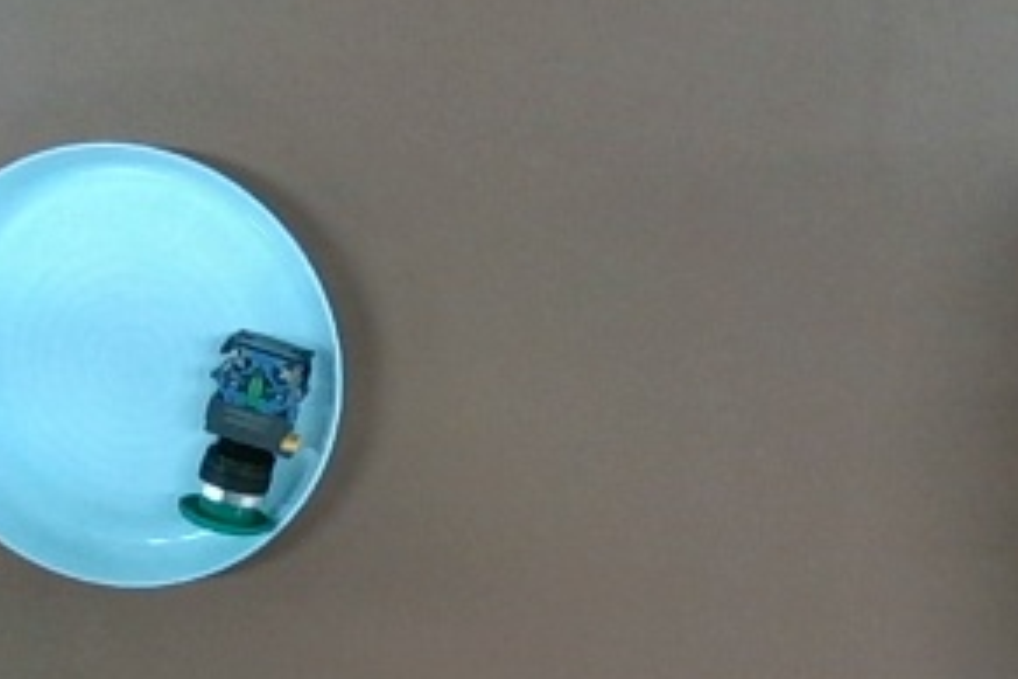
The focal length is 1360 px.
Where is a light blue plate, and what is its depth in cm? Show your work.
Location: (82, 288)
Edges: (120, 145), (120, 586)
Size in the image = 586 − 145 = 441 px
Physical size ≈ 18.4 cm
Distance = focal length × physical size / size in the image = 1360 × 18.4 / 441 = 56.7 cm
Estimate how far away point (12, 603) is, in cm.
59.8
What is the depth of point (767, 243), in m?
0.540
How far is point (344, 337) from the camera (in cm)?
56.2
